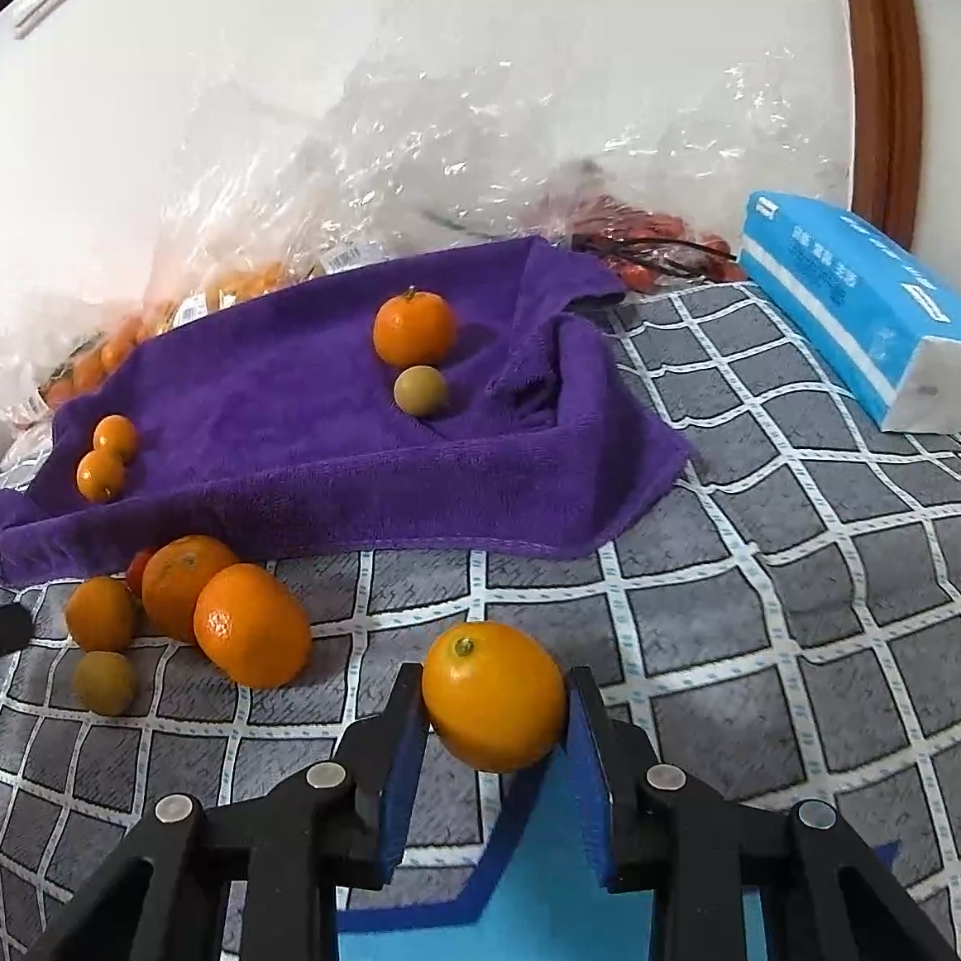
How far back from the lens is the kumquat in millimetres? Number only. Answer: 99
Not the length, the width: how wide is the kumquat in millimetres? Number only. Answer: 30
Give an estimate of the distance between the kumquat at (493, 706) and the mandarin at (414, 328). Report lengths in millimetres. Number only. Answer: 194
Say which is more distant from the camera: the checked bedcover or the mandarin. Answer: mandarin
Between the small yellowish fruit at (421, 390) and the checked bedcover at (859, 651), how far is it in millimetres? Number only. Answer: 192
